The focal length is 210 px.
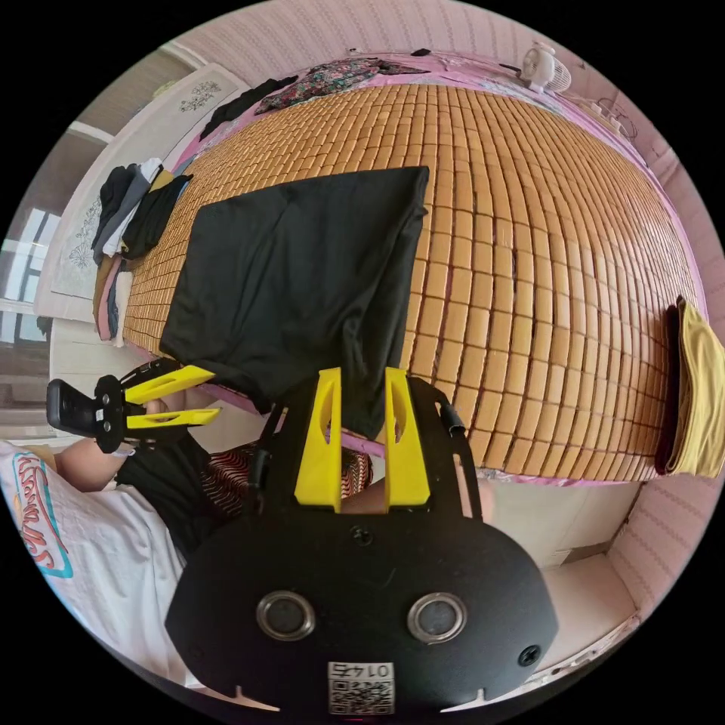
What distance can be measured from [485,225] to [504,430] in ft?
0.842

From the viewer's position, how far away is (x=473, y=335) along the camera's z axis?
0.216 metres

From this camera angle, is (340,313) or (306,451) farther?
(340,313)

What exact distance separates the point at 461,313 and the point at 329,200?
0.867 ft

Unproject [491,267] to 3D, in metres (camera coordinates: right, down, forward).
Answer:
(0.156, -0.124, 0.210)

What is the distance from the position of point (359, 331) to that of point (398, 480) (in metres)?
0.198

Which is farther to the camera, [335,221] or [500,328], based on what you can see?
[335,221]

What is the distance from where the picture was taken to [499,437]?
203 mm

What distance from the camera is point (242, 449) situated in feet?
1.849

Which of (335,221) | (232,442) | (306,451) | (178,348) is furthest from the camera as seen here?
(232,442)

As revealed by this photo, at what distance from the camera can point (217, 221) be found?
336mm

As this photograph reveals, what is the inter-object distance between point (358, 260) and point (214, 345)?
11.11 inches

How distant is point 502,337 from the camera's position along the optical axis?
20.6cm

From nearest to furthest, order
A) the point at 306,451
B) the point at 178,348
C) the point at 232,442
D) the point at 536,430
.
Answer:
the point at 306,451, the point at 536,430, the point at 178,348, the point at 232,442

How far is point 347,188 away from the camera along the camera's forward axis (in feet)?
0.859

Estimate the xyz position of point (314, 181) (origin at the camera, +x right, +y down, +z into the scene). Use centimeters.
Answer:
(-8.3, -33.4, 28.1)

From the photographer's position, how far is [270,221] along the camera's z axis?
0.296m

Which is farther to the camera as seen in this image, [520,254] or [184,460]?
[184,460]

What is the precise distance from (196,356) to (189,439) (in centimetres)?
26.1

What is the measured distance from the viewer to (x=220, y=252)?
32.6 centimetres

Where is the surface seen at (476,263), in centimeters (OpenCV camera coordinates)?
(13.9, -12.8, 21.4)

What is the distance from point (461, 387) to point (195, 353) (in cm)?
44.9

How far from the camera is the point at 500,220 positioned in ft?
0.667
